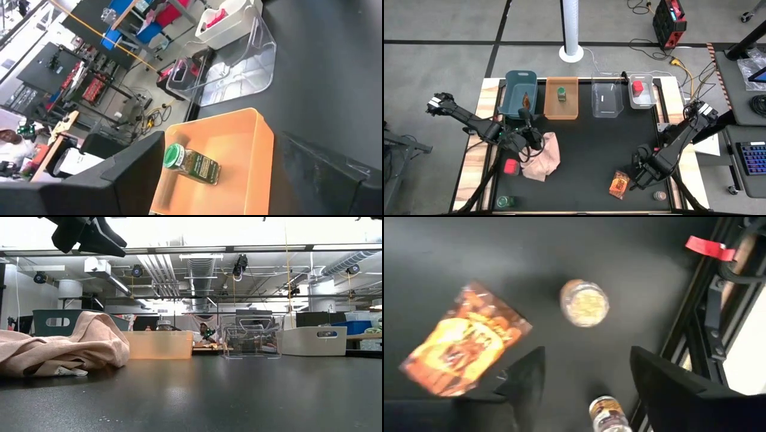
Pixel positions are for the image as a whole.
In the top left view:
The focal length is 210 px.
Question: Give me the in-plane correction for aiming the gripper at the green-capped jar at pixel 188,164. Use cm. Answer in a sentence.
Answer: In its own frame, the gripper should go toward the green-capped jar at pixel 188,164 by 3.6cm left and 16.5cm down.

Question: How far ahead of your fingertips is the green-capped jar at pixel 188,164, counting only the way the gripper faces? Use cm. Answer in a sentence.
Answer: To be level with the green-capped jar at pixel 188,164, the gripper must still advance 19.9cm.

